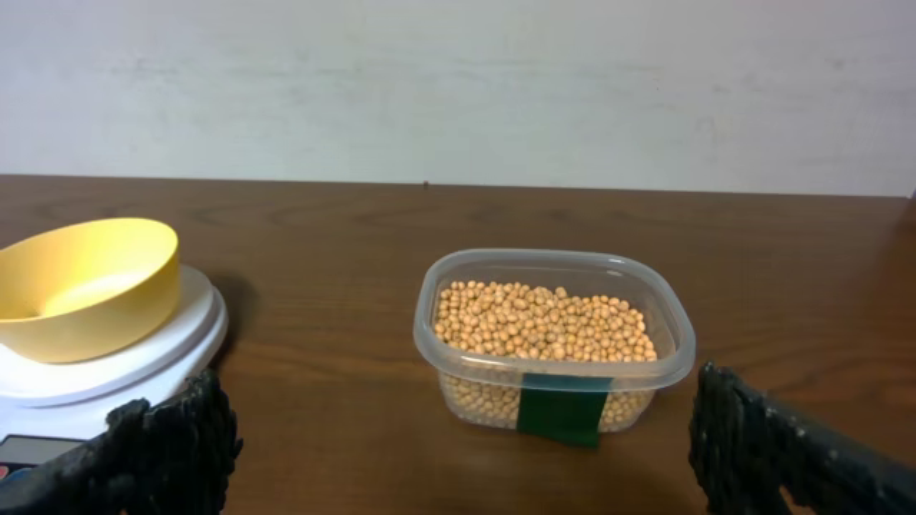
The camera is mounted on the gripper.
Which direction, right or left, would you tug the scale at column 59, row 398 to get it farther from the middle of the image?
=> left
Which vertical edge of the picture, left or right, is nearest to the scale at column 59, row 398?
=> left
